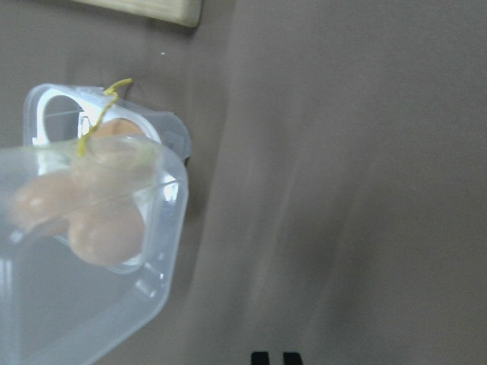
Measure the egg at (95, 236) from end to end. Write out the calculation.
True span: about 4.1 cm
Endpoints: (69, 242), (143, 228)
Apparent span = sqrt((143 - 69)^2 + (242 - 228)^2) = 75 px
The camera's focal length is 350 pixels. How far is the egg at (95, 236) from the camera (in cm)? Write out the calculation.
Distance = focal length * true span / apparent span = 350 * 4.1 / 75 = 19.1 cm
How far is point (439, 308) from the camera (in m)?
0.18
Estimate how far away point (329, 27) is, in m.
0.17
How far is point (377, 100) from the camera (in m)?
0.17
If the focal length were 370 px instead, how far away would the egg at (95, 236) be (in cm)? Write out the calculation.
Distance = focal length * true span / apparent span = 370 * 4.1 / 75 = 20.2 cm
